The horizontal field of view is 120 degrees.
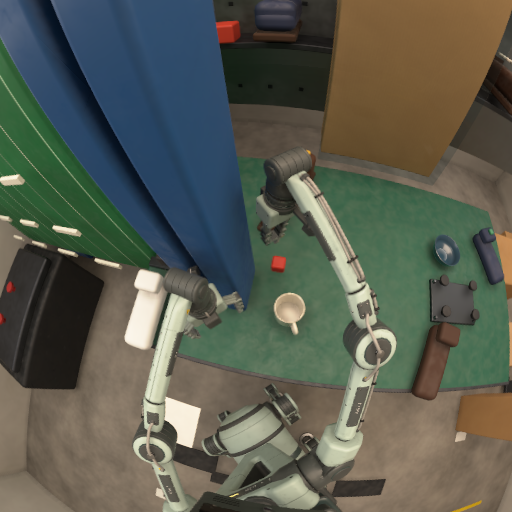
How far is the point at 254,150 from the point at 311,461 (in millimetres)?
2361

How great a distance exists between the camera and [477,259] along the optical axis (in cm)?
84.9

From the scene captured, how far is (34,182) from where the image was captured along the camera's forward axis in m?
0.546

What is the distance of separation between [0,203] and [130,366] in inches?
53.39

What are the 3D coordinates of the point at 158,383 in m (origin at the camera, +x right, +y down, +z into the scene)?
(-0.171, 0.223, 0.365)

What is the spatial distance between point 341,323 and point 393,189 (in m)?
0.712

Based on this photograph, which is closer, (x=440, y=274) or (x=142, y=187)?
(x=142, y=187)

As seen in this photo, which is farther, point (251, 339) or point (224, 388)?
point (224, 388)

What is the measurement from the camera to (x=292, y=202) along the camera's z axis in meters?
0.416

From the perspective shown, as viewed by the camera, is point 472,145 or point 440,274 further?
point 472,145

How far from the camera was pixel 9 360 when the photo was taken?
2.838 ft

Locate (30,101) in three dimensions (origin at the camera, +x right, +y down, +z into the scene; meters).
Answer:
(-0.445, -0.305, 0.263)

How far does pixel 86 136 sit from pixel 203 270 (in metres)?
0.361

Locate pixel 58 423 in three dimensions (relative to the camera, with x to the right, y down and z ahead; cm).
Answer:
(-164.4, 139.4, 121.3)

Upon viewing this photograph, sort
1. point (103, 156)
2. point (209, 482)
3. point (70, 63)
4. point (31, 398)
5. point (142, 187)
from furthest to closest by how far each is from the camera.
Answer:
point (31, 398) > point (209, 482) > point (142, 187) > point (103, 156) > point (70, 63)

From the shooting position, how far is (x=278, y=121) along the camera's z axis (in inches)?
93.46

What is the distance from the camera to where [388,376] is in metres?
0.700

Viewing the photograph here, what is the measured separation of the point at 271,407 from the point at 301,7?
5.538ft

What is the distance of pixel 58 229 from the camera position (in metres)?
0.687

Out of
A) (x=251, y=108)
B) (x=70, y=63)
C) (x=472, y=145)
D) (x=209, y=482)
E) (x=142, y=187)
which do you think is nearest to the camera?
(x=70, y=63)

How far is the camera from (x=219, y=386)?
1386mm

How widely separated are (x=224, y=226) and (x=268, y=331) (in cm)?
50.6

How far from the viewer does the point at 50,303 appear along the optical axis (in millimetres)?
1156
